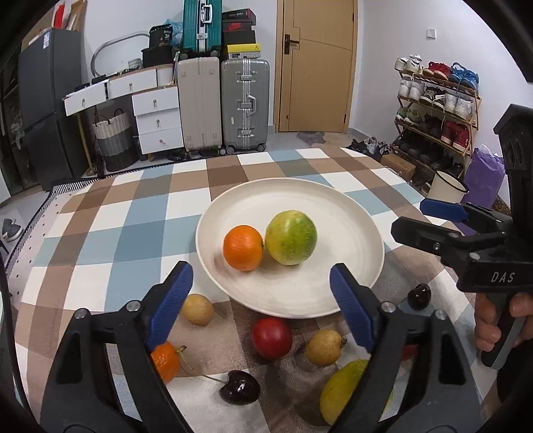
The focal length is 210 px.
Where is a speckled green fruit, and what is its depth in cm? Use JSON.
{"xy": [291, 232], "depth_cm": 19.0}
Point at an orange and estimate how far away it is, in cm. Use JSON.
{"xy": [243, 241], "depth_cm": 19.8}
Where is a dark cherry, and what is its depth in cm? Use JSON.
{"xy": [419, 298], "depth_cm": 15.9}
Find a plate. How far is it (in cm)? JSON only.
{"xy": [291, 292], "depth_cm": 19.8}
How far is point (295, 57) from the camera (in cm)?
181.2
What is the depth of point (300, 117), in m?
2.27
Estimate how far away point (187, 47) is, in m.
1.19
